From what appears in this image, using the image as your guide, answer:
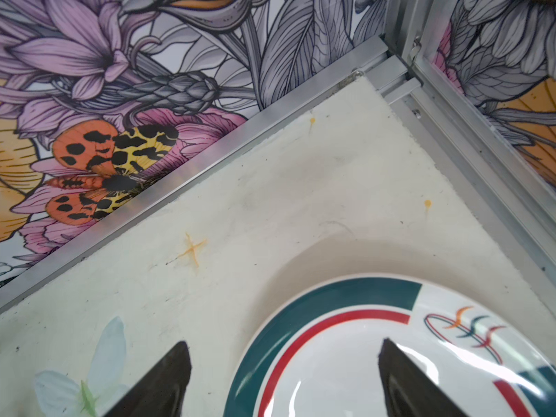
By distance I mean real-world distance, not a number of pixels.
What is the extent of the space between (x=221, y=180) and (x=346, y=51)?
0.170 metres

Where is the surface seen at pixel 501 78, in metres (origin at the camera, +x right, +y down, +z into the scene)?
(0.177, -0.096, 0.184)

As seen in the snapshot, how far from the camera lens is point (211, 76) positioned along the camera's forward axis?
8.04 inches

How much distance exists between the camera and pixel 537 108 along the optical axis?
0.171 m

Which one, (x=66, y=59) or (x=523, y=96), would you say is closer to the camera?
(x=66, y=59)

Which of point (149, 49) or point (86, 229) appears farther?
point (86, 229)

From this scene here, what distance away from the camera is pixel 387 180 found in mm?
181

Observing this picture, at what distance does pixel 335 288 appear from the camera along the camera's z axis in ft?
0.497

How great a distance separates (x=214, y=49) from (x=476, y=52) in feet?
0.696

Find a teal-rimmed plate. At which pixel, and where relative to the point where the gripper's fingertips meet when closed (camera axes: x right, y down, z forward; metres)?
[353, 361], offset (0.048, 0.042, 0.059)

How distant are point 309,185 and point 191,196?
0.376 feet

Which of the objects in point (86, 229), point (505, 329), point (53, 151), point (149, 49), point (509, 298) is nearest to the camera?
point (505, 329)

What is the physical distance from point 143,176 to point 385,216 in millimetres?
241

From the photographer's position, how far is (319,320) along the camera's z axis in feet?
0.504

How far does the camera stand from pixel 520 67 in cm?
16.9

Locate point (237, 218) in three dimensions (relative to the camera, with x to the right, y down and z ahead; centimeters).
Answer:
(-3.6, 0.9, 20.8)

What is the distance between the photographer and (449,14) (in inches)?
7.73

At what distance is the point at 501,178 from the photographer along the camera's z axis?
0.572 feet
